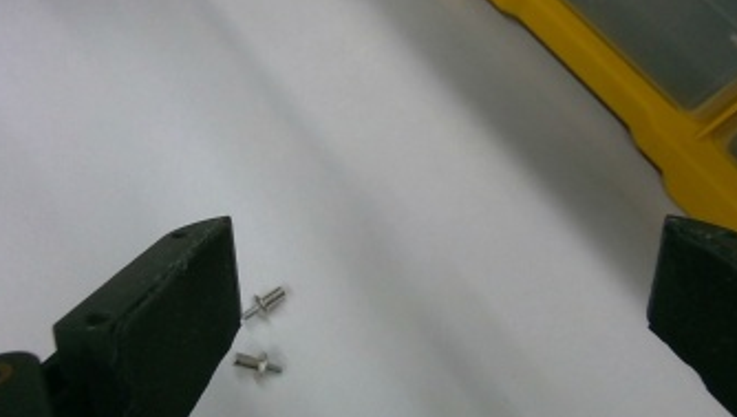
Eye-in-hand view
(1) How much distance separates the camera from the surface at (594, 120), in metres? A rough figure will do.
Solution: That's 0.22 metres.
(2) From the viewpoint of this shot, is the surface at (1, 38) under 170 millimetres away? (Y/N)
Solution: N
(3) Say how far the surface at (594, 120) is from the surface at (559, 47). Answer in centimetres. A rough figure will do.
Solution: Roughly 4 centimetres.
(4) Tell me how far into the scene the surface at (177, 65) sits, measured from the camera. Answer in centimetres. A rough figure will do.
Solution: 22 centimetres or so.
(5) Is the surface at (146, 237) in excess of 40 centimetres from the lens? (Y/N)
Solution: N
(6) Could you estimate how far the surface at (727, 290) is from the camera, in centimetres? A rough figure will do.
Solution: Around 7 centimetres.
